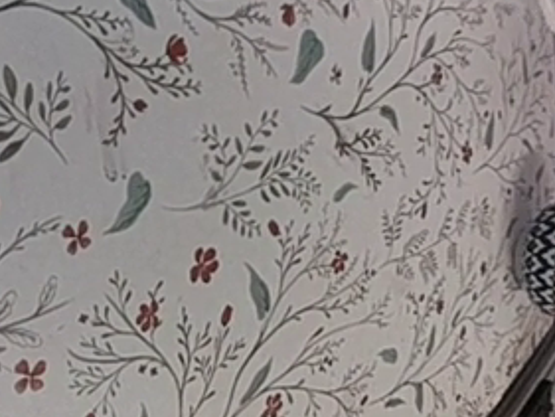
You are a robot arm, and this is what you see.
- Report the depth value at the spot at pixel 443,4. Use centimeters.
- It's about 45.7 cm away.
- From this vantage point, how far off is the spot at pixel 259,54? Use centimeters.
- 31.0 cm.
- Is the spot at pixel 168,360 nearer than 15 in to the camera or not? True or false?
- True.
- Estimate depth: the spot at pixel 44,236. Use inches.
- Depth: 9.1 in.
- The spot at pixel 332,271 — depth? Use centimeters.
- Estimated at 37.1 cm.
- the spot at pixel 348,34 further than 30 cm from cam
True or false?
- True.
